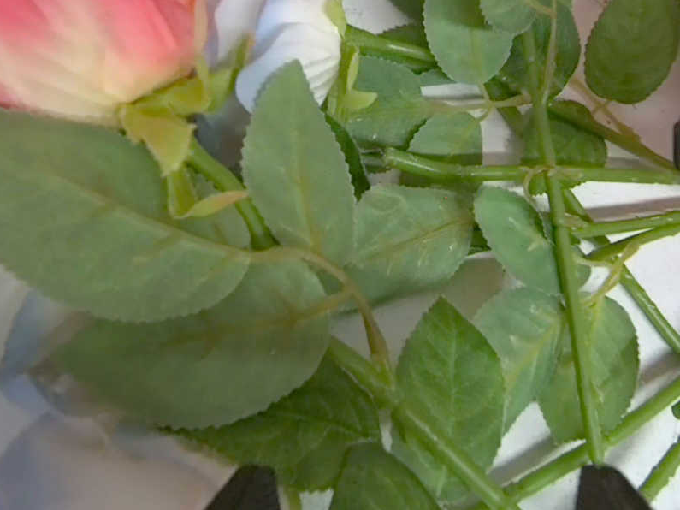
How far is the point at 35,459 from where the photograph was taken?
118 mm

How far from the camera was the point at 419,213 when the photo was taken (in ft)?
0.555

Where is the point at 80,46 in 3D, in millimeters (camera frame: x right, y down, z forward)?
(-49, -38, 114)

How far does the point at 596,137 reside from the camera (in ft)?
0.719

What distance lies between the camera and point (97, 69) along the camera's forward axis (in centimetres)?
11.7

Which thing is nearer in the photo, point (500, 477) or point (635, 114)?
point (500, 477)

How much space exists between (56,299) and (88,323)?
1.2cm

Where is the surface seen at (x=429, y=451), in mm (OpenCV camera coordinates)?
(23, 45, 148)

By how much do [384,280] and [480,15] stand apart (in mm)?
90

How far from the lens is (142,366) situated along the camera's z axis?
4.88 inches

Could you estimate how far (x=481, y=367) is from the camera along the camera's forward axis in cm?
16.1

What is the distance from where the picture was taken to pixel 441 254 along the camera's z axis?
0.175m

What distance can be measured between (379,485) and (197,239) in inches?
2.46

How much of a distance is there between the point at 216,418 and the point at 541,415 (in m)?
0.113

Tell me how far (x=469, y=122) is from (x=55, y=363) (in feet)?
0.465

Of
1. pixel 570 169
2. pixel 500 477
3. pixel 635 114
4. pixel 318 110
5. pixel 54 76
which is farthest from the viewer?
pixel 635 114

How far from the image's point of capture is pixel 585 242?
212 mm

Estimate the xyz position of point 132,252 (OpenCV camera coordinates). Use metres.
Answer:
(-0.039, -0.001, 0.119)

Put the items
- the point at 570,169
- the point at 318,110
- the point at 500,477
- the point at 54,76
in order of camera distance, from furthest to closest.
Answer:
the point at 570,169 > the point at 500,477 > the point at 318,110 > the point at 54,76

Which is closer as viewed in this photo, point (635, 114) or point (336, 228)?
point (336, 228)

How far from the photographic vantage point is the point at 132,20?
0.115m

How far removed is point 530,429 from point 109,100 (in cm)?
15.3

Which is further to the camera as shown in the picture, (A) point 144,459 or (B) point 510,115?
(B) point 510,115
